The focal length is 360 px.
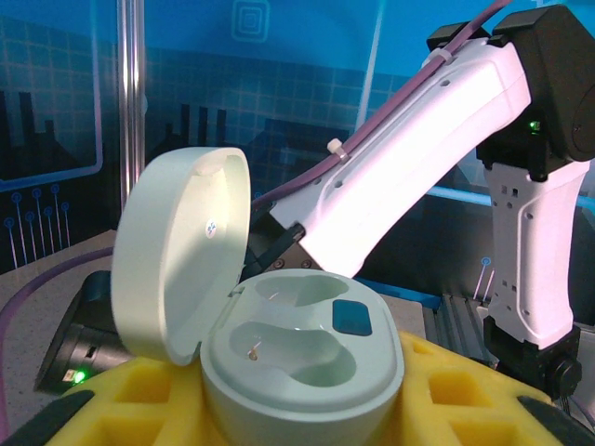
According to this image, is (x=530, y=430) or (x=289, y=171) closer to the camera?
(x=530, y=430)

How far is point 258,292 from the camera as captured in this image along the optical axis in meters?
0.098

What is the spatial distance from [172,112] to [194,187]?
777 millimetres

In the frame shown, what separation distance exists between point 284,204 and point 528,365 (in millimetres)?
321

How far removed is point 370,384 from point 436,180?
0.196 meters

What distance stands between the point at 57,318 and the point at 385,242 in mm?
582

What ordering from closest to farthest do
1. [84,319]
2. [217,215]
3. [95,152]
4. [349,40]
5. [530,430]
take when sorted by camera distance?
[530,430]
[217,215]
[84,319]
[349,40]
[95,152]

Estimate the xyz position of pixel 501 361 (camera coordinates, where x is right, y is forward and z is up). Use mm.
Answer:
(235, 413, -161)

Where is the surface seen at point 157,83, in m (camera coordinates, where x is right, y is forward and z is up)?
(-0.304, 0.782, 0.303)

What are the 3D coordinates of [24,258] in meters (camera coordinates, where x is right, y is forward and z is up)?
(-0.489, 0.641, -0.065)

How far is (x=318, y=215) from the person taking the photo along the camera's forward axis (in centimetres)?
21.7

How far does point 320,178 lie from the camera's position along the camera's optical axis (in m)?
0.241

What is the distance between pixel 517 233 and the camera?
31.7 cm

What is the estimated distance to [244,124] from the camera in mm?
758

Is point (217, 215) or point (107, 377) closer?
point (107, 377)

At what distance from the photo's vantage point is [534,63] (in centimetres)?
21.8

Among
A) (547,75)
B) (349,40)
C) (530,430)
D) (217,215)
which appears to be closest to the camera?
(530,430)

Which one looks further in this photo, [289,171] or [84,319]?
[289,171]

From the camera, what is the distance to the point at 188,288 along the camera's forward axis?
9.1cm

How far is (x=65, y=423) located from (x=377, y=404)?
0.179ft

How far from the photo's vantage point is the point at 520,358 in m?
0.379

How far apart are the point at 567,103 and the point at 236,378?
10.60 inches

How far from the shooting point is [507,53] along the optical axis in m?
0.218
